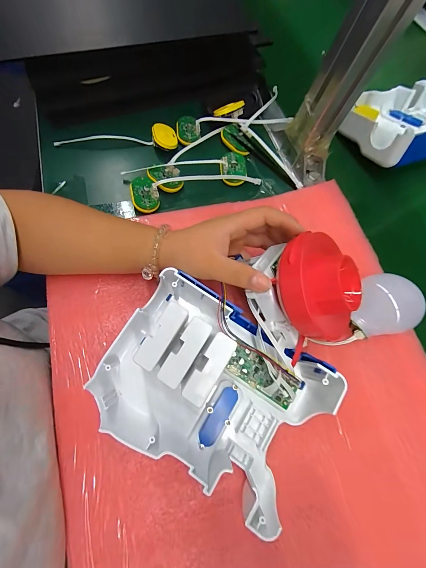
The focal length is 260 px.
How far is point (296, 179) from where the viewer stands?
0.373 meters

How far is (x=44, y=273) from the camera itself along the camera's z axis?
26.5 centimetres

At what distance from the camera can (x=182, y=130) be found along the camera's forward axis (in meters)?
0.371

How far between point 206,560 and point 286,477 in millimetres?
92

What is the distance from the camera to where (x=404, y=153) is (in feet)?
1.210

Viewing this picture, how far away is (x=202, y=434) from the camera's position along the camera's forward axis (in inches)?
9.80

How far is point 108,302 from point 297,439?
230 mm

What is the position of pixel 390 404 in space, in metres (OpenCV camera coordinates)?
(0.170, 0.116, 0.304)

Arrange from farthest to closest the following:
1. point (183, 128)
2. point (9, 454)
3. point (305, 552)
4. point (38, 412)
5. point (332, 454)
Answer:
point (183, 128), point (332, 454), point (305, 552), point (38, 412), point (9, 454)

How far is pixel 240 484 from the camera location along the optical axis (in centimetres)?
25.3

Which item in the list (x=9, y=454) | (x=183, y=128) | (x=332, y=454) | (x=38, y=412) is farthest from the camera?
(x=183, y=128)

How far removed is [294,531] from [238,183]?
1.206 ft

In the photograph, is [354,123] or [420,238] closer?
[354,123]

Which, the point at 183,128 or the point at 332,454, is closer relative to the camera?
the point at 332,454

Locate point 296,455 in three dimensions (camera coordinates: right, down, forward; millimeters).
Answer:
(70, 154, 270)

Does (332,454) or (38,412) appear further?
(332,454)

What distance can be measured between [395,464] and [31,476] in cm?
31.7

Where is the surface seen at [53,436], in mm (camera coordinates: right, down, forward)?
(-146, 133, 226)

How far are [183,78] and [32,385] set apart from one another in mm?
453

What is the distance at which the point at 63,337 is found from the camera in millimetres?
261

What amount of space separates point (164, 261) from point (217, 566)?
0.254 metres

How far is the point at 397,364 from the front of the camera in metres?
0.316

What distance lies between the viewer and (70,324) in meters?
0.267
